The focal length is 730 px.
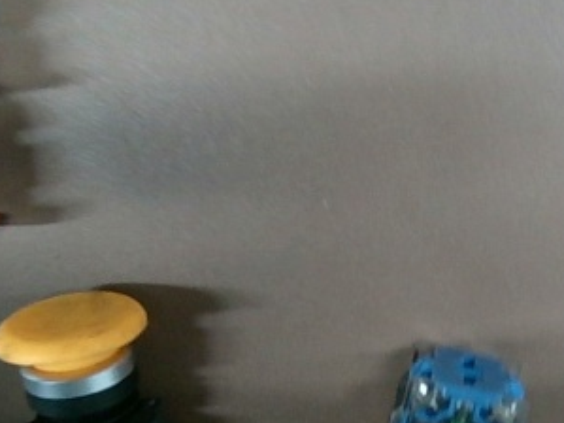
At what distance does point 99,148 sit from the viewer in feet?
0.731

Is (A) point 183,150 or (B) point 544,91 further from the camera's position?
(A) point 183,150

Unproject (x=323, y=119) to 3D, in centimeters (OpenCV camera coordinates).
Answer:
(1.2, -2.5, 20.4)

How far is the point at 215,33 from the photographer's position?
207 mm

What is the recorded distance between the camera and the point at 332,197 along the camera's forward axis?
208 mm

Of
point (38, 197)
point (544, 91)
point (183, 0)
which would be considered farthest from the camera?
point (38, 197)

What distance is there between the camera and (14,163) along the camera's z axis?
0.231 meters

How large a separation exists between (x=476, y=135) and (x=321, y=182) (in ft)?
0.147

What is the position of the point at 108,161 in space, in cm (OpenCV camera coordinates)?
(-4.8, -1.4, 22.3)

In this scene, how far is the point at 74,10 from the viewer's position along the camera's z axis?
8.50 inches

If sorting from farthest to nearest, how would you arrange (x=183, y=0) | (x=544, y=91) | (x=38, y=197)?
(x=38, y=197), (x=183, y=0), (x=544, y=91)

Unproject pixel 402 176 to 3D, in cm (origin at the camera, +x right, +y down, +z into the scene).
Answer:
(3.4, -1.0, 20.1)

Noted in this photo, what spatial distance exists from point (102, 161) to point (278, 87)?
5.7 centimetres

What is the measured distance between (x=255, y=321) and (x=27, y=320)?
0.202 ft

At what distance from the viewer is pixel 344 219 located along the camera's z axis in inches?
8.19

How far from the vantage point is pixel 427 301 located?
0.207 m

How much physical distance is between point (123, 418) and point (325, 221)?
0.079 metres

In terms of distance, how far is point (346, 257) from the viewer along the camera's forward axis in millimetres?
210

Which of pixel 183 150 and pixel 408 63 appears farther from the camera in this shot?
pixel 183 150

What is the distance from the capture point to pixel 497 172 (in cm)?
19.4

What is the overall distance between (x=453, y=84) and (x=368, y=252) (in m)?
0.052

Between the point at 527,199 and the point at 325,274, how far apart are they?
6.2 cm
